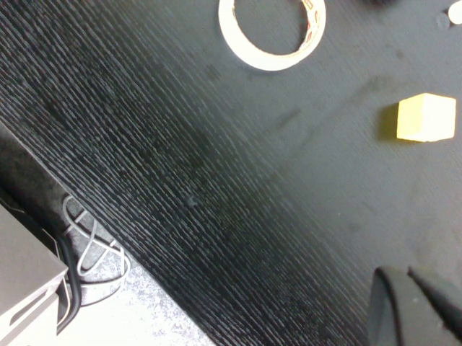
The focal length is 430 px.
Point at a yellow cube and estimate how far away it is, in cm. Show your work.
Position in the image: (426, 116)
Edge pixels: (424, 141), (427, 93)
Span in the image = sqrt((427 - 424)**2 + (141 - 93)**2) = 48 px
True span ~ 4.6 cm
Distance = focal length * true span / span in the image = 430 * 4.6 / 48 = 41.2 cm
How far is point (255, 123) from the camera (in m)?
0.393
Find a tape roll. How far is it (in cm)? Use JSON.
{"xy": [273, 32], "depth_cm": 40.5}
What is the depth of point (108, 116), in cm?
35.2
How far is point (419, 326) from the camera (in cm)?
8.4
